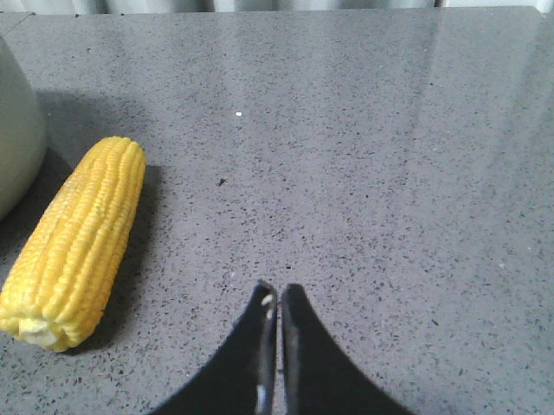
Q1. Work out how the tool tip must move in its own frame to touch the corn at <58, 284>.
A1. Left by 11.0 centimetres; down by 4.5 centimetres; forward by 8.8 centimetres

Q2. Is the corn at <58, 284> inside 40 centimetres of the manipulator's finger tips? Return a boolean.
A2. True

